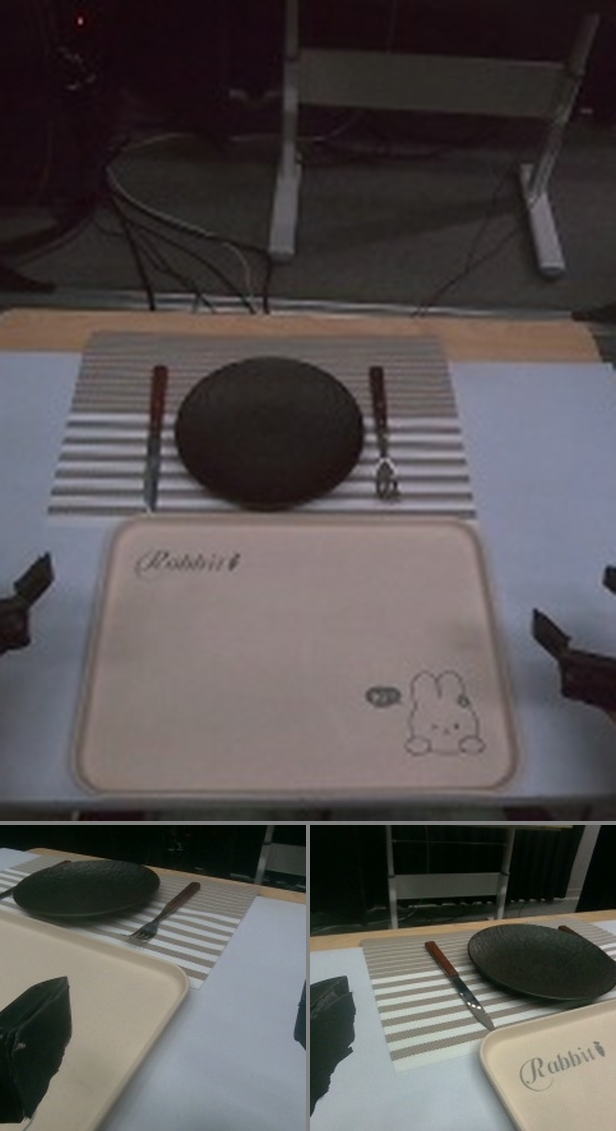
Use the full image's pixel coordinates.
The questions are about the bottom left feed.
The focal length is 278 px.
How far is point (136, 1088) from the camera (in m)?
0.185
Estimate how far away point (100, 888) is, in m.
0.428
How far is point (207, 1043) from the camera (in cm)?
21.2
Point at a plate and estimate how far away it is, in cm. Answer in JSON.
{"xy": [85, 885], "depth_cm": 43.7}
